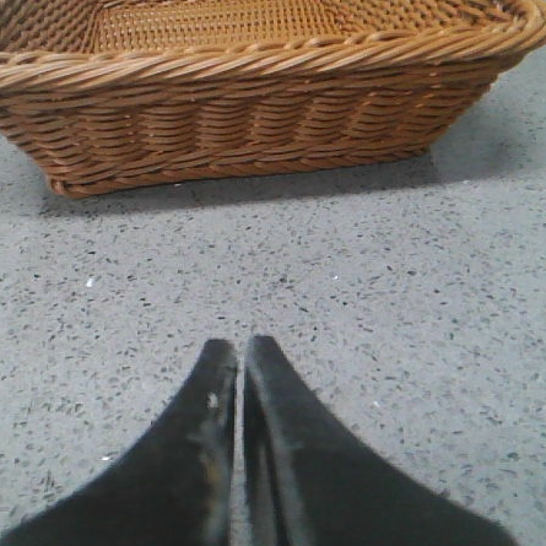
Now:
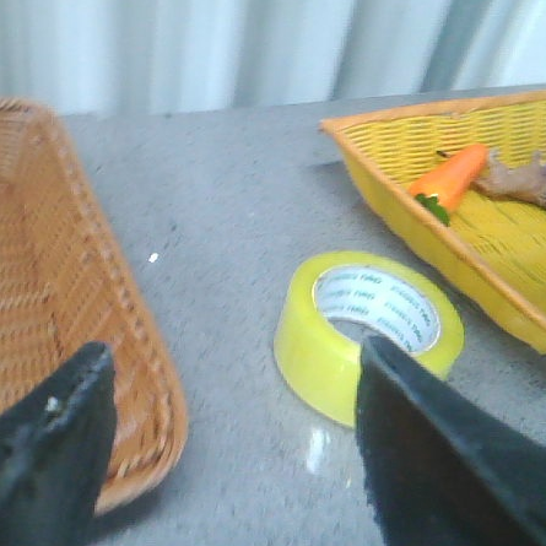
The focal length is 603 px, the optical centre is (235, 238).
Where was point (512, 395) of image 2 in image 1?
out of view
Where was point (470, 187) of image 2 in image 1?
out of view
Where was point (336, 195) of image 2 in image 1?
out of view
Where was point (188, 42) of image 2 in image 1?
out of view
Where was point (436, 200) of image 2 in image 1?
out of view
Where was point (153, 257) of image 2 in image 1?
hidden
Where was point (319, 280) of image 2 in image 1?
out of view
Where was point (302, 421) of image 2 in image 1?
out of view
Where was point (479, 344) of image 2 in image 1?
out of view
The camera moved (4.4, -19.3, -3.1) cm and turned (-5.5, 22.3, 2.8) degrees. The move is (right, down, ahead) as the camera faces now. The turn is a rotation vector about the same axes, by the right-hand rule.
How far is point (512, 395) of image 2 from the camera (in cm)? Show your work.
Same point in image 1: out of view, so can't triangulate
Depth ~ 40.2 cm
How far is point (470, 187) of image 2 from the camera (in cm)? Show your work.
Same point in image 1: out of view, so can't triangulate
Depth ~ 57.8 cm
